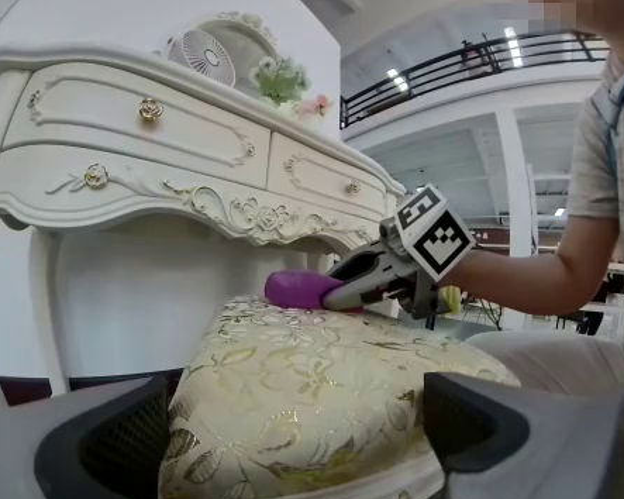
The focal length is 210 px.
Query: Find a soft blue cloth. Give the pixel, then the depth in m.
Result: Not in view.
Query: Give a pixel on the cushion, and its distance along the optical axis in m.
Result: [303, 399], 0.085 m
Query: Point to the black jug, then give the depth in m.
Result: Not in frame.
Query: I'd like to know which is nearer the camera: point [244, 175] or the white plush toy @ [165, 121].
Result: Not in the image.
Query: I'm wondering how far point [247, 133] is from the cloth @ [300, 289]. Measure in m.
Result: 0.277
